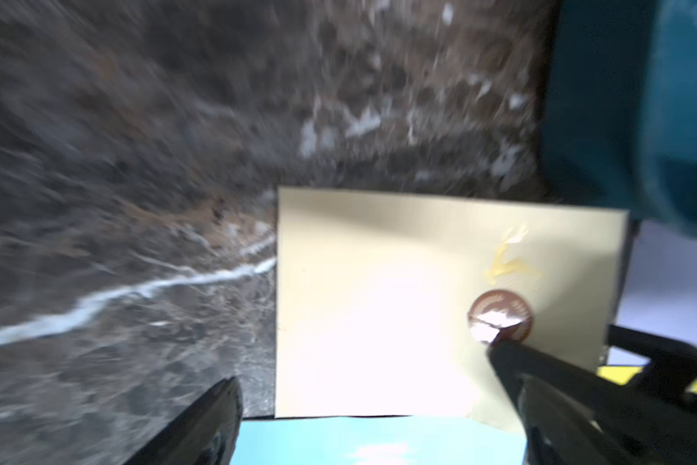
> If a robot sorting these two by position mixed up its rule and ordered them left-to-right instead of right-to-left, which comes first, the cream envelope at (387, 262) or the round brown seal at (499, 313)?
the cream envelope
> Were the round brown seal at (499, 313) swapped with the cream envelope at (387, 262), would the round brown seal at (499, 313) move toward the right side of the frame?
no
